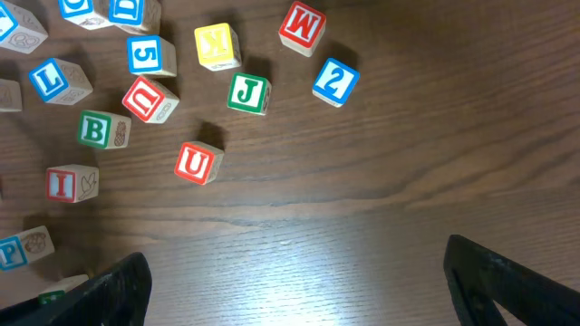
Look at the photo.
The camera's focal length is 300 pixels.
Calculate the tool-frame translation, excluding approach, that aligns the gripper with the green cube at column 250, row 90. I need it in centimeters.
3.2 cm left, 2.3 cm up
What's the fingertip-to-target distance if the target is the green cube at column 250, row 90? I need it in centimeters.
Approximately 18.2 cm
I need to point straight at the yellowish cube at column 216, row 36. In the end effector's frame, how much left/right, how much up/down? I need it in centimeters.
6.1 cm left, 6.5 cm up
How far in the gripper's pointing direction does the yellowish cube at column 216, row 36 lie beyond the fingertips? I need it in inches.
Approximately 7.6 in
